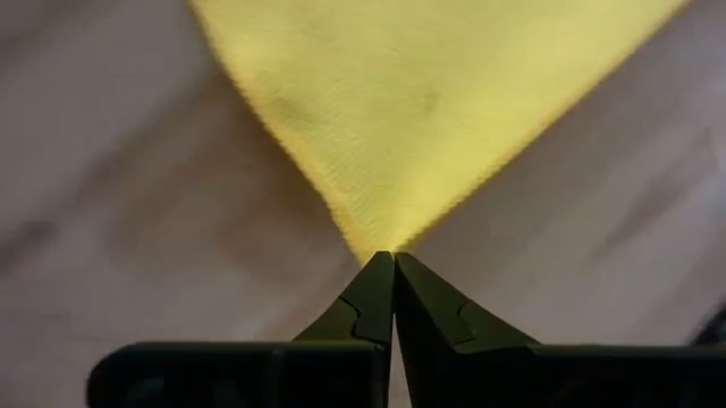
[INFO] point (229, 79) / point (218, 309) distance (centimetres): 9
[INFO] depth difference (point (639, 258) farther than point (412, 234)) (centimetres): 6
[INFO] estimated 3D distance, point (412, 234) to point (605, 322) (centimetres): 15
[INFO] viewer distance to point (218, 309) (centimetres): 15
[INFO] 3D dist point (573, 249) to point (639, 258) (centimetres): 6
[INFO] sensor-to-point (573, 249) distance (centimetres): 20
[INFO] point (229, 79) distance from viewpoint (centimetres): 13
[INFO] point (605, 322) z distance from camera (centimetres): 23
